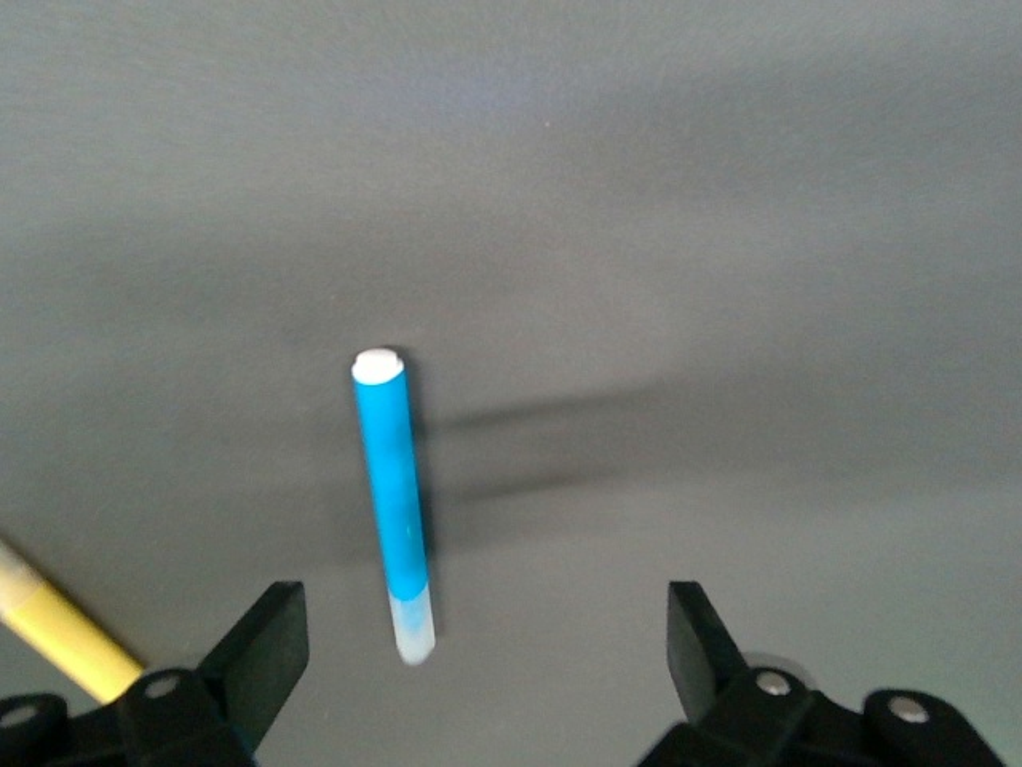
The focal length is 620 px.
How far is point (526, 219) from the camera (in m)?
0.18
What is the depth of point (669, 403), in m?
0.21
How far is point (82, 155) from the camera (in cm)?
16.4
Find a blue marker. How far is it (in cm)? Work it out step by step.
Location: (377, 371)
Edges: (375, 509), (419, 502)
Apparent size = √((419 - 375)² + (509 - 502)²) = 45 px
Actual size ≈ 1.5 cm
Depth = focal length · actual size / apparent size = 620 · 1.5 / 45 = 20.7 cm
